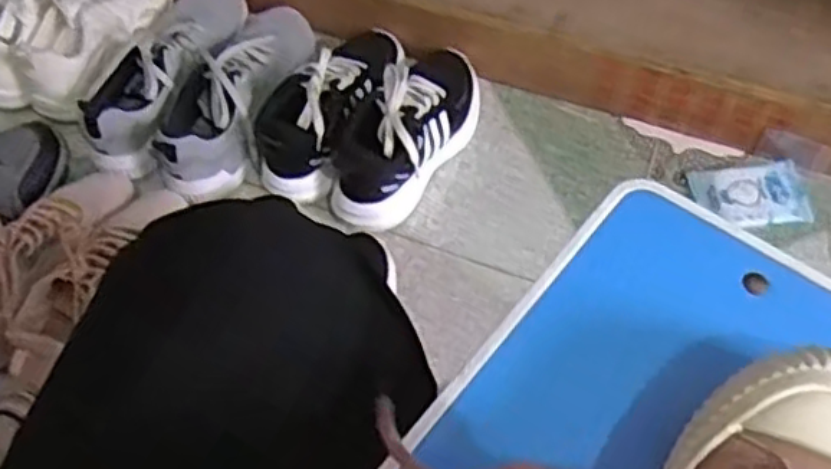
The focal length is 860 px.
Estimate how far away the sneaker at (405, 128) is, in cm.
93.7
